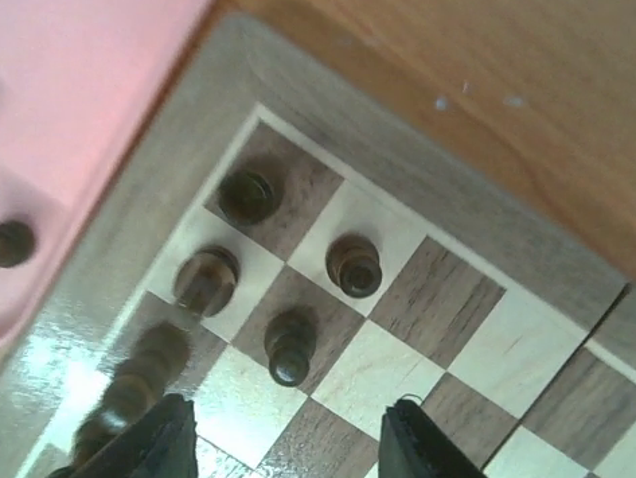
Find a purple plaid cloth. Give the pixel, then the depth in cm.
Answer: no purple plaid cloth in this image
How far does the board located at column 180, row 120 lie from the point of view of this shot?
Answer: 15.1 centimeters
